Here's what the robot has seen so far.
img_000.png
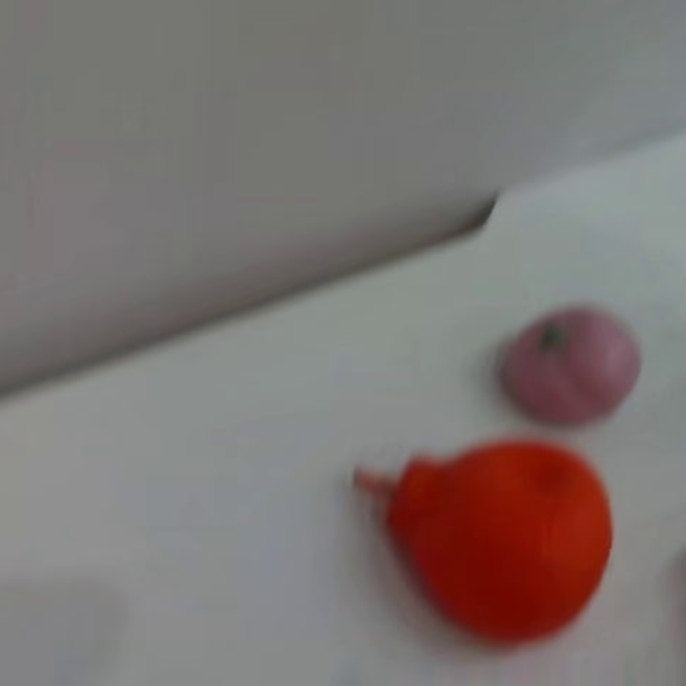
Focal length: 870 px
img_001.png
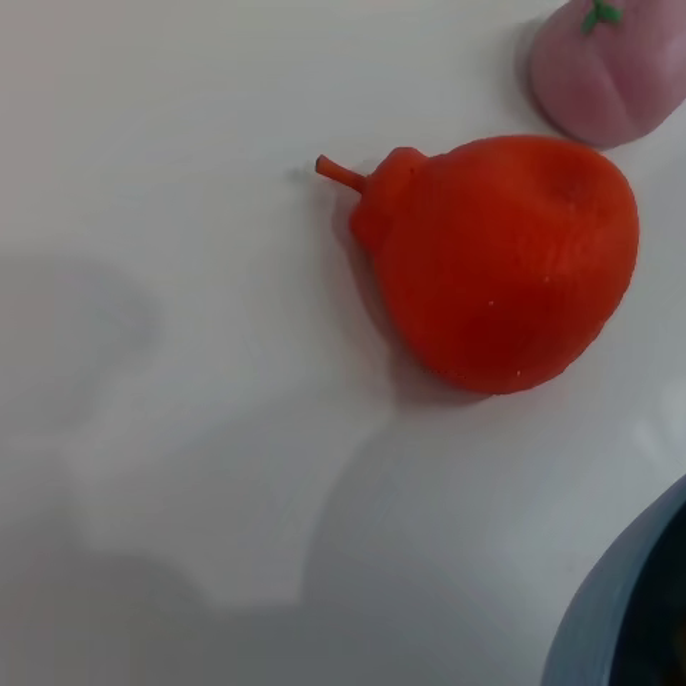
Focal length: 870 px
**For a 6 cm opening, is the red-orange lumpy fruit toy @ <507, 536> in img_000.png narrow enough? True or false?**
False

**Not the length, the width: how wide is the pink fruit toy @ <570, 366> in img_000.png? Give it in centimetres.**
The pink fruit toy @ <570, 366> in img_000.png is roughly 6.5 cm across.

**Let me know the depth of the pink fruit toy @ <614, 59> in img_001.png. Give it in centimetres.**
The camera sees the pink fruit toy @ <614, 59> in img_001.png at a depth of 32.8 cm.

